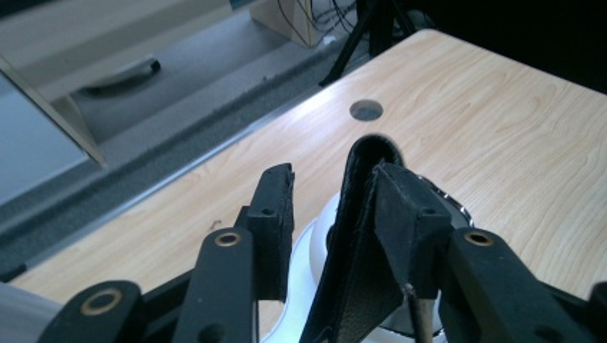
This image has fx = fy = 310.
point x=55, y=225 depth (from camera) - 45 in
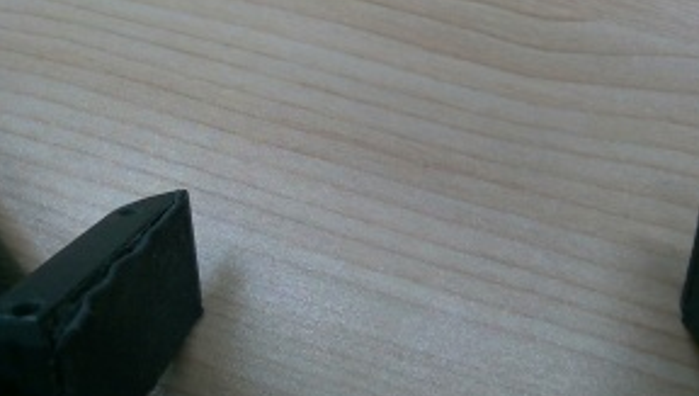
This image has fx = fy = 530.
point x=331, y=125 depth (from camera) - 5 in
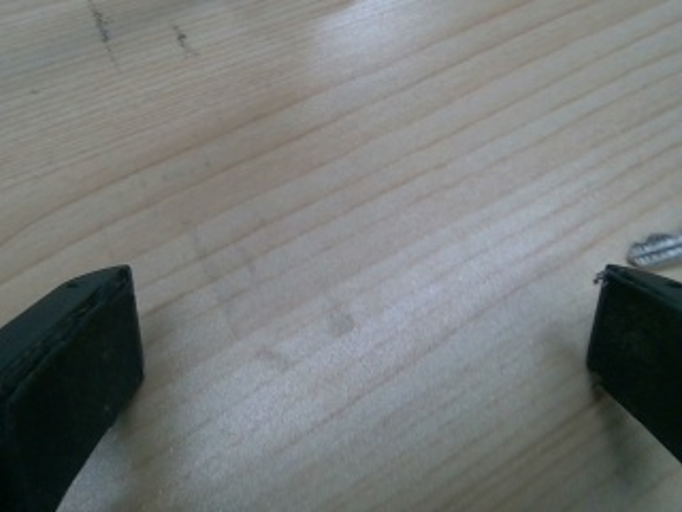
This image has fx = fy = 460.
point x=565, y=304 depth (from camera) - 4 in
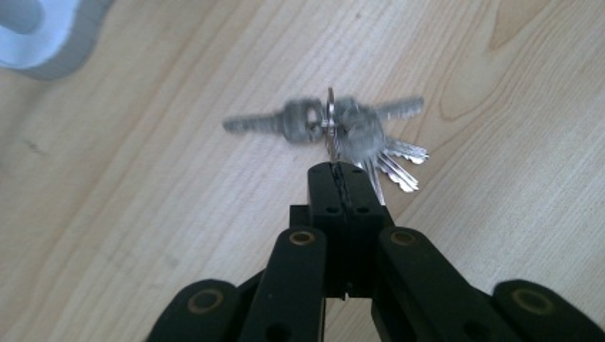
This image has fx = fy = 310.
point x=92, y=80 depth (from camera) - 7 in
